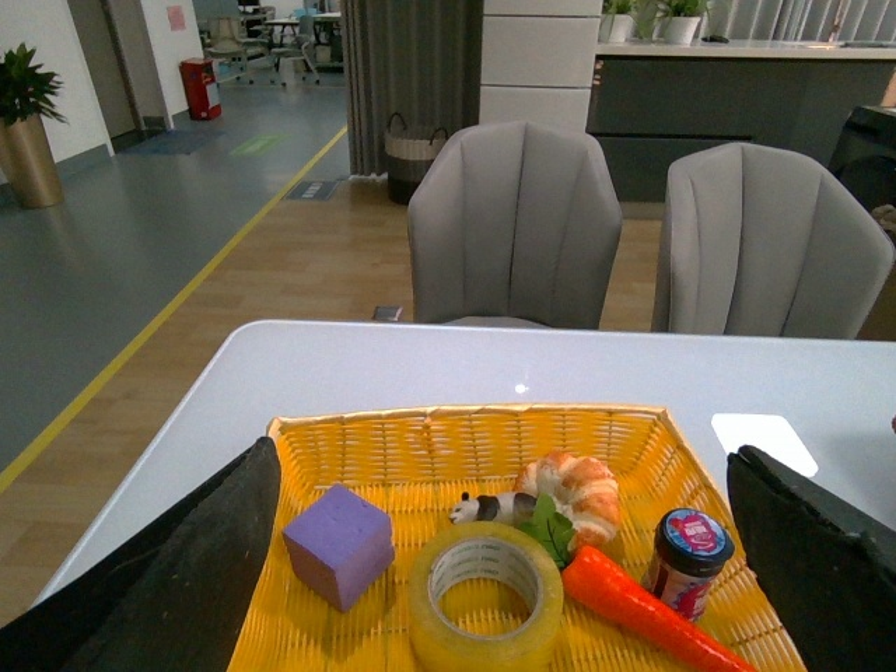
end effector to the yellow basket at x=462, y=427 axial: 34 centimetres
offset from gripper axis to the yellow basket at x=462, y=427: right: 1 centimetre, down: 26 centimetres
